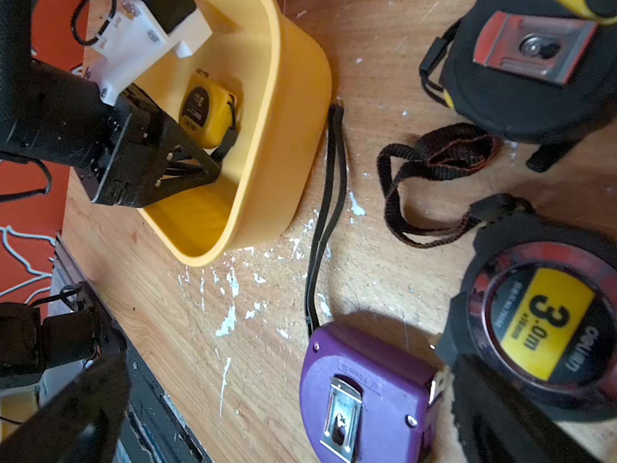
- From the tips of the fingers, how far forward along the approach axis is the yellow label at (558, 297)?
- 2cm.
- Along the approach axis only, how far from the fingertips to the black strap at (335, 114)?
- 15cm.
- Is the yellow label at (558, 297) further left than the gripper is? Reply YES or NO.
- NO.
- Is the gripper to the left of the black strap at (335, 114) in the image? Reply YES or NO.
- YES.
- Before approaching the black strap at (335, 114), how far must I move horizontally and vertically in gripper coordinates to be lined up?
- Right by 2cm and up by 3cm.
